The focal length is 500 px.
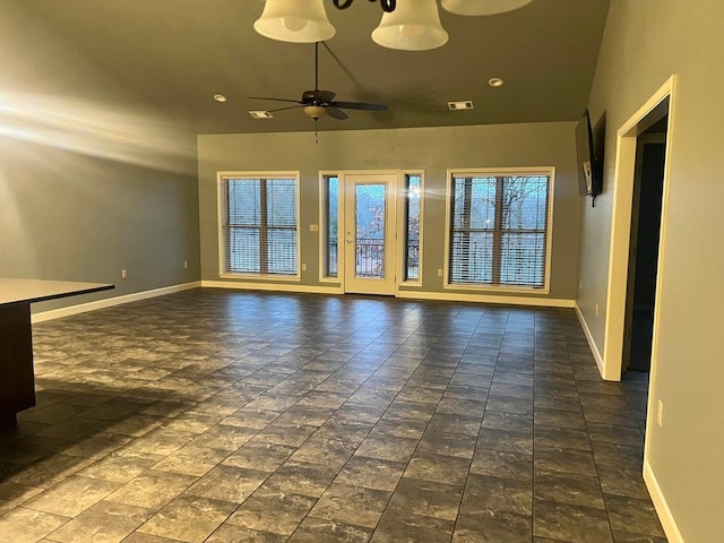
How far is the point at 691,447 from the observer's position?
1.78 metres

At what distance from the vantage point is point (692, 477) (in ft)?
5.75

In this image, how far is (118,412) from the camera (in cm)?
321

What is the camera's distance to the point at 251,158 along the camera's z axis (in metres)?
8.48

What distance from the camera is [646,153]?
178 inches

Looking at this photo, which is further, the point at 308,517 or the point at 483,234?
the point at 483,234

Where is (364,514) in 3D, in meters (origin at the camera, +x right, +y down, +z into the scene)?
(0.01, 1.04, 2.12)

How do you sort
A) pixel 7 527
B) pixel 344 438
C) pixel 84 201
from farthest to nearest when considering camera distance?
pixel 84 201
pixel 344 438
pixel 7 527

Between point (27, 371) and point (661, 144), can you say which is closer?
point (27, 371)

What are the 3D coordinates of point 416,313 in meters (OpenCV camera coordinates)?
(0.73, 0.56, 6.61)

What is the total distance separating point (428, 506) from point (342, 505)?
1.24ft

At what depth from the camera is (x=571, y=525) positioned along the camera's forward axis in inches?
80.3

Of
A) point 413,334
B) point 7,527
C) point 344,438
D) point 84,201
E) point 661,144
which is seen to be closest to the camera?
point 7,527

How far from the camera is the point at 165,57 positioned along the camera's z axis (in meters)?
5.77

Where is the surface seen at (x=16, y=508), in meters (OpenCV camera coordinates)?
(-1.49, 1.02, 2.14)

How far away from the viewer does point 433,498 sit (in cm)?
225

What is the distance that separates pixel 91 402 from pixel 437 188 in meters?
5.66

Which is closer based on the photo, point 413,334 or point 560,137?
point 413,334

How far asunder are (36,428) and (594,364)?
4184mm

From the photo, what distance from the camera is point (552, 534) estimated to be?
6.51 feet

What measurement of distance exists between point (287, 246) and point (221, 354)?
13.7 ft

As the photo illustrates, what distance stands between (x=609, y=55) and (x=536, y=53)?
3.34 ft

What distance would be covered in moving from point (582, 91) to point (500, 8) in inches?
184
